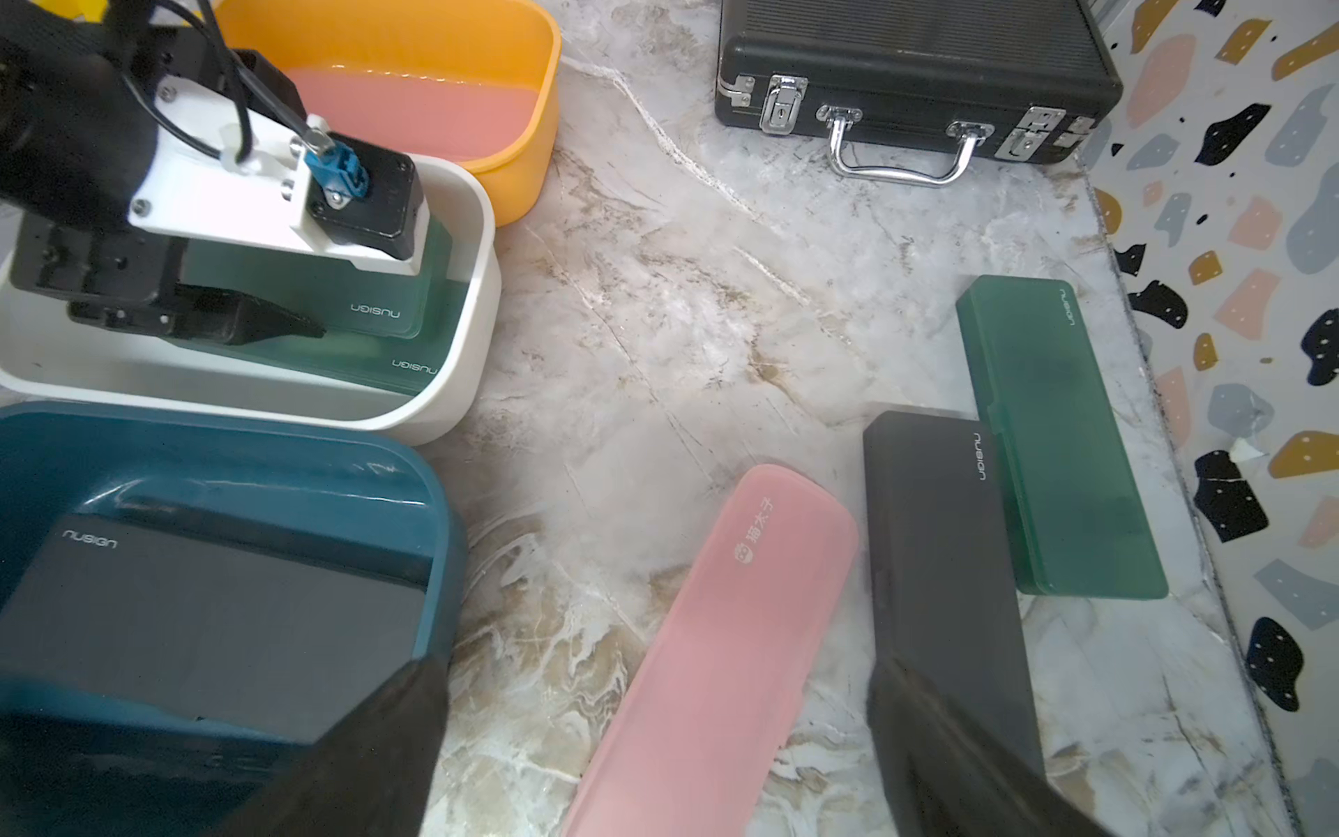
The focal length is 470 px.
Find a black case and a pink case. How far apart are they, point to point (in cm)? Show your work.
Black case: at (942, 566), depth ~ 25.7 cm
Pink case: at (724, 653), depth ~ 24.4 cm
Offset in the image plane ~ 12.7 cm
Depth offset = 25.7 - 24.4 = 1.3 cm
Total distance = sqrt(offset in the image plane**2 + depth offset**2) = sqrt(12.7**2 + 1.3**2) = 12.8 cm
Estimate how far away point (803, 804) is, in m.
0.236
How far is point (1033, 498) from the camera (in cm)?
27.5
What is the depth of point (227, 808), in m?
0.211
